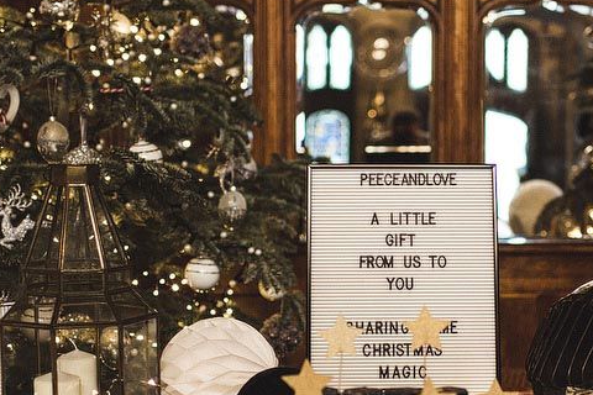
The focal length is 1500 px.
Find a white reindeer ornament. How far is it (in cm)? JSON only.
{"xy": [9, 215], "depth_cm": 292.3}
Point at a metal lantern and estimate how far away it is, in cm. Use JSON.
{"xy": [79, 327], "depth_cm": 209.3}
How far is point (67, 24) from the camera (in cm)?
306.1
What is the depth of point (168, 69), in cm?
330.7
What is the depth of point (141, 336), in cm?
216.4
